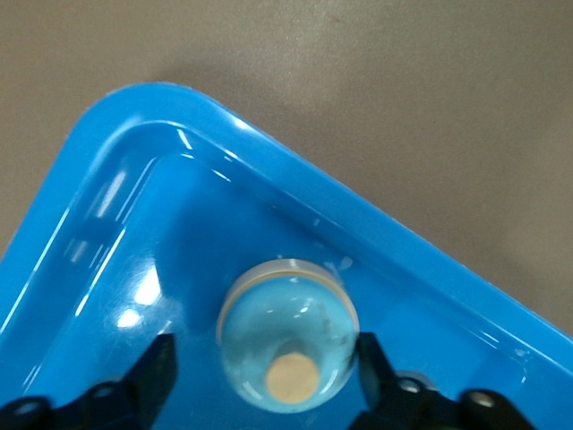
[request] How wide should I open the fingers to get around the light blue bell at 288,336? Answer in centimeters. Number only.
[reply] 6.0
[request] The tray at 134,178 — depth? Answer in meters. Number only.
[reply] 0.144
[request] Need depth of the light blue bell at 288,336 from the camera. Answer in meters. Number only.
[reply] 0.132
